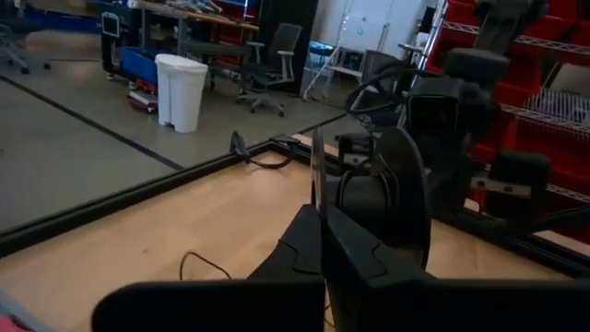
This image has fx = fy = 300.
### How much is the distance from the spot at (452, 57) to the spot at (273, 161), in metres? Digits only.
0.43

### Less than 0.2 m between the lens and the spot at (452, 57)?
No

### Find the distance between the spot at (36, 129) and the camera. In metres, please. Digits only.
2.18

### So how far away from us is the spot at (232, 79) in this picture, in metres? Digits only.
4.70

### which one is more distant the spot at (297, 132) or the spot at (273, 161)
spot at (297, 132)

### What's the camera's distance to the spot at (49, 75), in metres? Digits only.
3.38

### Tell me the distance from the camera to the spot at (167, 93). In metres, please. Digits only.
2.61

